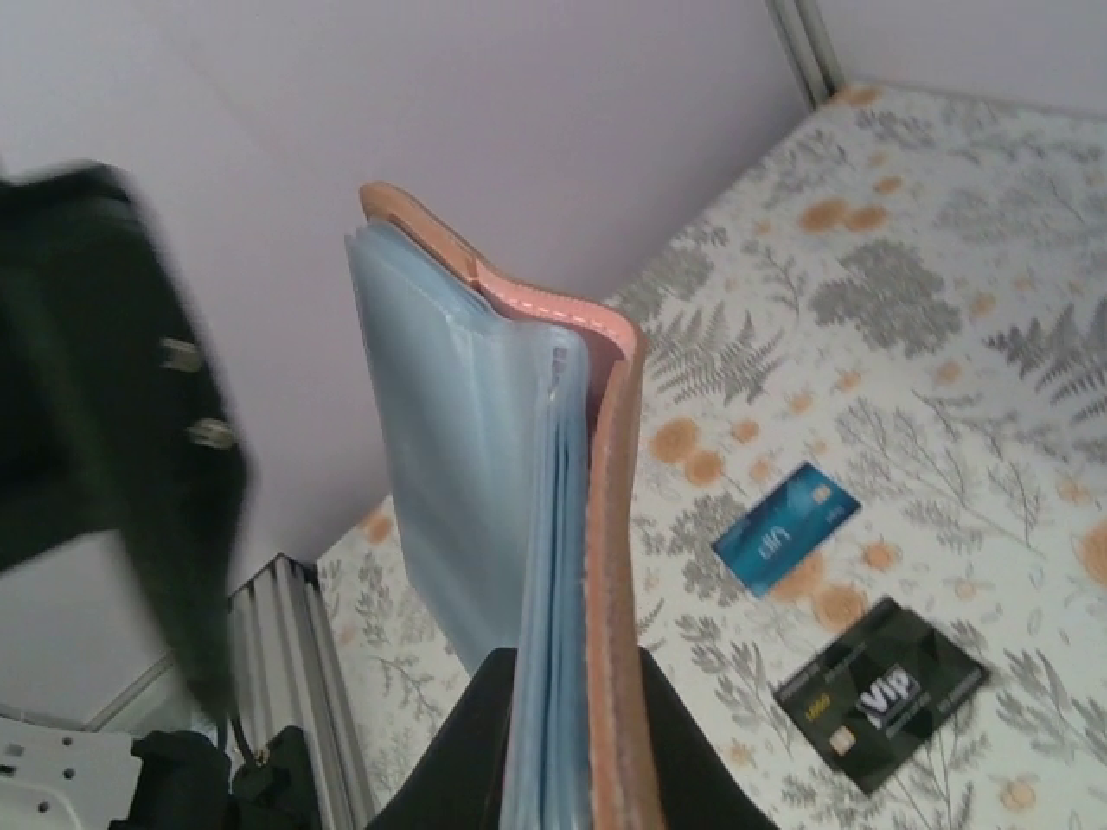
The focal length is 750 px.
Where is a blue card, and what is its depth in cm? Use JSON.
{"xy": [806, 505], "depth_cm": 47.0}
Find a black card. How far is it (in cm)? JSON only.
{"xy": [888, 682], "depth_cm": 38.1}
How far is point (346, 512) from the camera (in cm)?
76.5
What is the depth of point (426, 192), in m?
0.645
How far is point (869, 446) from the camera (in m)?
0.470
